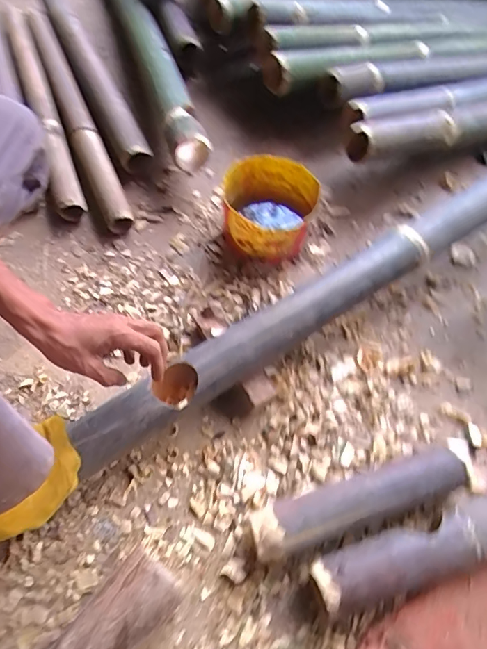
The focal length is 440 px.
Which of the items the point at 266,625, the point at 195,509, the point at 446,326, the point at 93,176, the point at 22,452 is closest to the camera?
the point at 22,452

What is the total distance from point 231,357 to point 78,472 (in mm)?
216

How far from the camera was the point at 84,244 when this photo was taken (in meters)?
0.723

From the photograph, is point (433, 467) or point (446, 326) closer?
point (433, 467)

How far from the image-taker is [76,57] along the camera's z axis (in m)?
0.901

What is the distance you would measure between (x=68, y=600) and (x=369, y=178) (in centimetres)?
81.7

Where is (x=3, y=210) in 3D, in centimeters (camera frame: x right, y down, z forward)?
(-28.0, -13.4, 51.3)

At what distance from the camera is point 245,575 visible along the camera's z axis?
499mm

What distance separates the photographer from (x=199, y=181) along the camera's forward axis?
815 millimetres

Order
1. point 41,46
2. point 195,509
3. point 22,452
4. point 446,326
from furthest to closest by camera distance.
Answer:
point 41,46
point 446,326
point 195,509
point 22,452

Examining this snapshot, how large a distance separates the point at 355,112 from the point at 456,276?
0.329 meters

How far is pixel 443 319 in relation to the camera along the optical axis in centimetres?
68.7

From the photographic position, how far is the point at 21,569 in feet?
1.611

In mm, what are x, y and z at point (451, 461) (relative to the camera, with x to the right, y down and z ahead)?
(248, 163, 524)

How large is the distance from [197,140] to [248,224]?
0.200 metres

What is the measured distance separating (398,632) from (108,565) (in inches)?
12.81

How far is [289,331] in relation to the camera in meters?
0.563

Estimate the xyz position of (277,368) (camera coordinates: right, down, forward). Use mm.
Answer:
(49, 63, 626)

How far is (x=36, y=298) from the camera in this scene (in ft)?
1.396

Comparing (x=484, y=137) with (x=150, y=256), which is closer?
(x=150, y=256)

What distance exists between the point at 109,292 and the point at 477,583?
60.8cm

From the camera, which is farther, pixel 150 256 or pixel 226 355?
pixel 150 256

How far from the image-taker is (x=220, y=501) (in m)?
0.535
